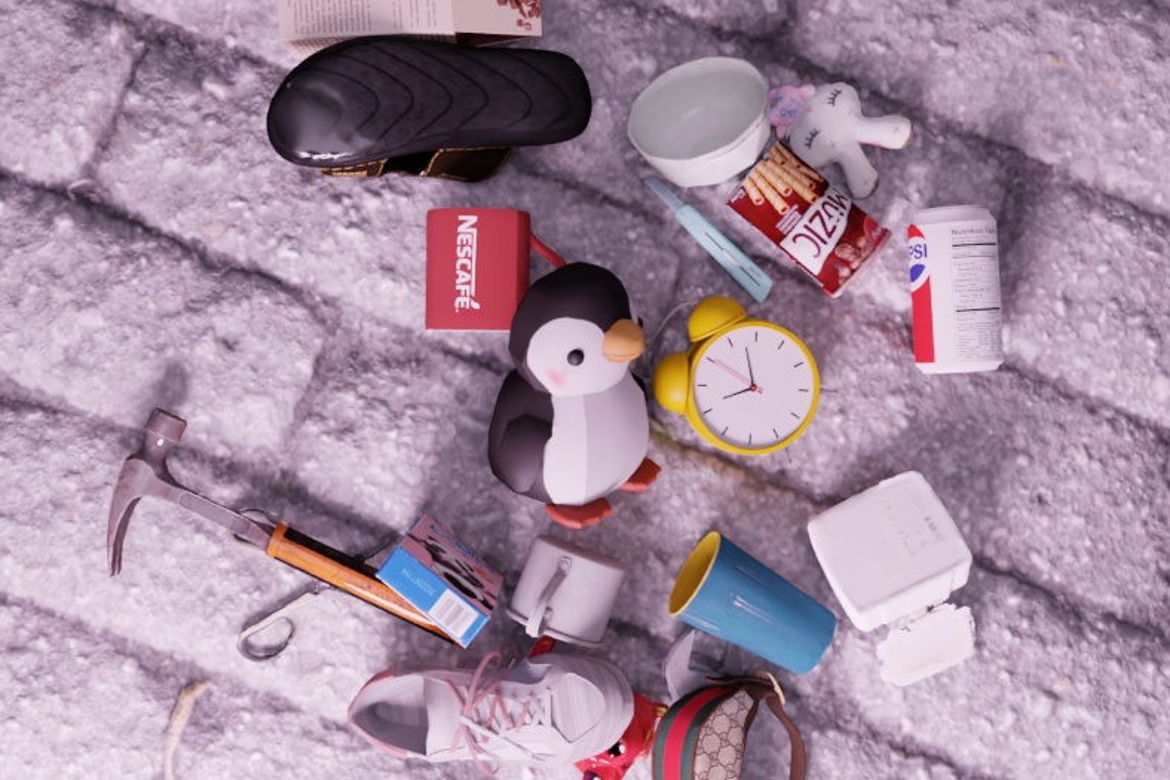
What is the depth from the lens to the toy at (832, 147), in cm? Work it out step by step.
Opposite edges: (769, 96), (878, 174)
Real size parallel to the image plane ≈ 11.1 cm
Size in the image = √((878 − 769)² + (174 − 96)²) = 134 px
Focal length ≈ 1360 px
Distance from the camera = focal length × real size ÷ size in the image = 1360 × 11.1 ÷ 134 = 112.7 cm
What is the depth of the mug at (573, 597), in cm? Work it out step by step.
Opposite edges: (567, 541), (529, 636)
Real size parallel to the image plane ≈ 8.2 cm
Size in the image = √((567 − 529)² + (636 − 541)²) = 102 px
Distance from the camera = focal length × real size ÷ size in the image = 1360 × 8.2 ÷ 102 = 109.3 cm
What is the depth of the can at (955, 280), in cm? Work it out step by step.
Opposite edges: (949, 206), (960, 372)
Real size parallel to the image plane ≈ 13.6 cm
Size in the image = √((960 − 949)² + (372 − 206)²) = 166 px
Distance from the camera = focal length × real size ÷ size in the image = 1360 × 13.6 ÷ 166 = 111.4 cm
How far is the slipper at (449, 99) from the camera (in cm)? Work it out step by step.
Opposite edges: (269, 101), (590, 116)
Real size parallel to the image plane ≈ 26.0 cm
Size in the image = √((590 − 269)² + (116 − 101)²) = 321 px
Distance from the camera = focal length × real size ÷ size in the image = 1360 × 26.0 ÷ 321 = 110.2 cm
